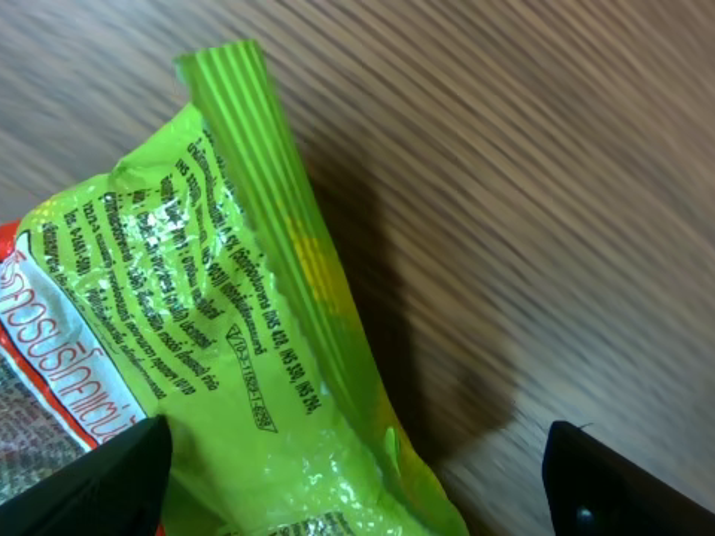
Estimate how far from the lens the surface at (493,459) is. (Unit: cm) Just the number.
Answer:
11.0
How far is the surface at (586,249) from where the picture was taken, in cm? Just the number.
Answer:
10.1
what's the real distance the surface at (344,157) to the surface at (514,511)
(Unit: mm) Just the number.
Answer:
90
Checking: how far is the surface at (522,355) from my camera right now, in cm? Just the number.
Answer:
10.5
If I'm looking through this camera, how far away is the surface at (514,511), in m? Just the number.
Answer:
0.112
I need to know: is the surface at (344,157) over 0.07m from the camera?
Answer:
Yep
